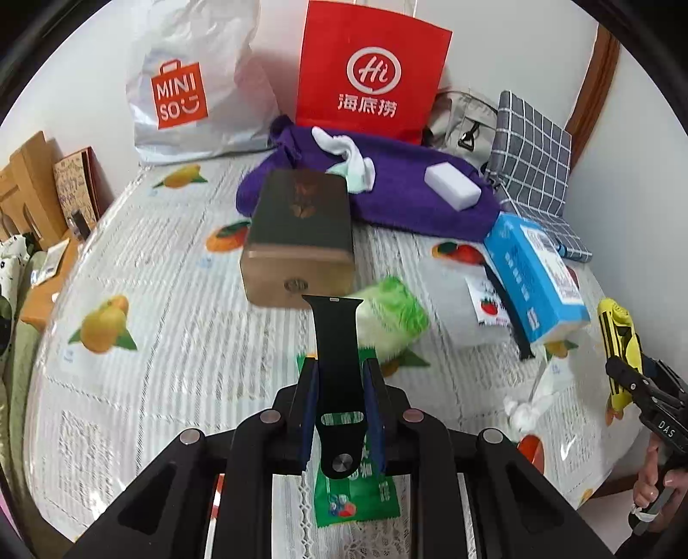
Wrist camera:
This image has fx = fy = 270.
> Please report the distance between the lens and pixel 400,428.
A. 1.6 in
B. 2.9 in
B
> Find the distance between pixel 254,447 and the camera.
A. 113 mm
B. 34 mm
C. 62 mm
C
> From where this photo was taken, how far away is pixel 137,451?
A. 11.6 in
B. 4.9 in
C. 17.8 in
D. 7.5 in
B
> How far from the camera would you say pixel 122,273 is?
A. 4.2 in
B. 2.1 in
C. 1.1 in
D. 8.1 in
D
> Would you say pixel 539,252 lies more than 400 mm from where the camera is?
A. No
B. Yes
A
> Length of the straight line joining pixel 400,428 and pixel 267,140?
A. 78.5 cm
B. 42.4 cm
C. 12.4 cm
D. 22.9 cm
B
